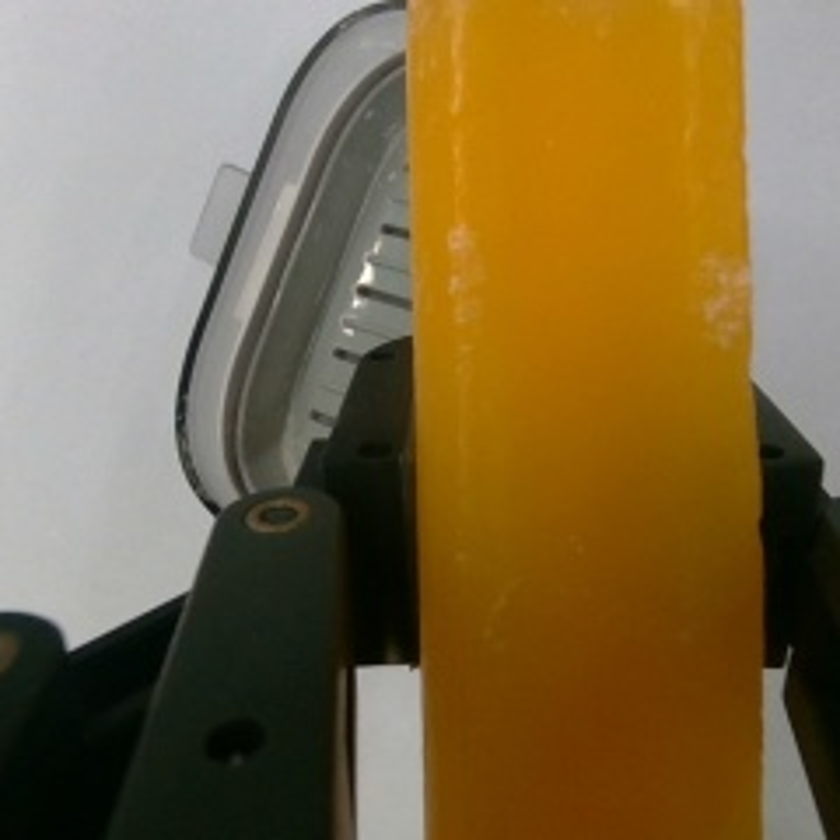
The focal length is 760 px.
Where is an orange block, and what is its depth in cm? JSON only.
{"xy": [579, 421], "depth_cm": 7.2}
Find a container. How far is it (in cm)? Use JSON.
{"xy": [292, 334], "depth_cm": 18.8}
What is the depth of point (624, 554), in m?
0.07
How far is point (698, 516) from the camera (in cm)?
7.2
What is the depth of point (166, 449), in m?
0.22
